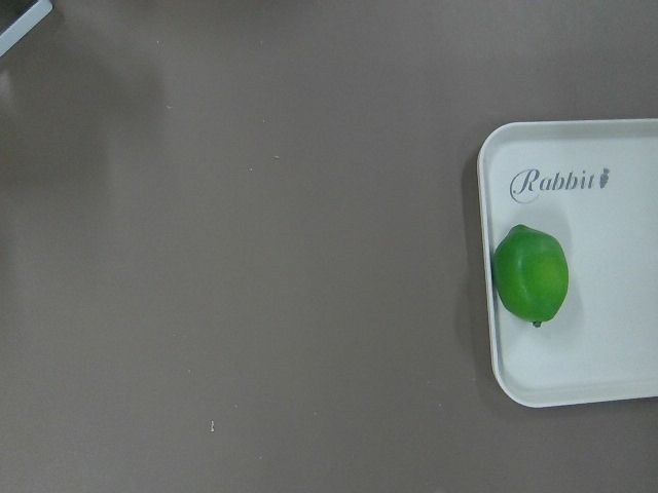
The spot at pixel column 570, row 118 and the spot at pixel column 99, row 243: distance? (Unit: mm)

386

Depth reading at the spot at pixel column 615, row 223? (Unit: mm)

392

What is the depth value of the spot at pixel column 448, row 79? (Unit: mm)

388

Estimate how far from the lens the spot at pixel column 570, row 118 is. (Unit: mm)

396

